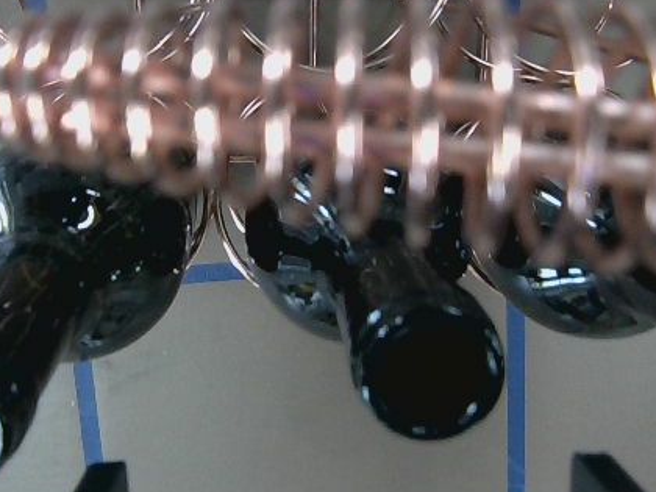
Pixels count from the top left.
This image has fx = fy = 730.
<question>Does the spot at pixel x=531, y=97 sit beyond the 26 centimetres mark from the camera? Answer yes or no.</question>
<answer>no</answer>
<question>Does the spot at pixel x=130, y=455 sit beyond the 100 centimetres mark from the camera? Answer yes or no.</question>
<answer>no</answer>
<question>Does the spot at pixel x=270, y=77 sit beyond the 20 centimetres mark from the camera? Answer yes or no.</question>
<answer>no</answer>
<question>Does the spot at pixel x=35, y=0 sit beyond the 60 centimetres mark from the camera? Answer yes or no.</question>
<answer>no</answer>
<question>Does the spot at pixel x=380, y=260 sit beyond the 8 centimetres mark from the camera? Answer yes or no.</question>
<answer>yes</answer>
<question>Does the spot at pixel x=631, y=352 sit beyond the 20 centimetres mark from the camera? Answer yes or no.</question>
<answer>yes</answer>
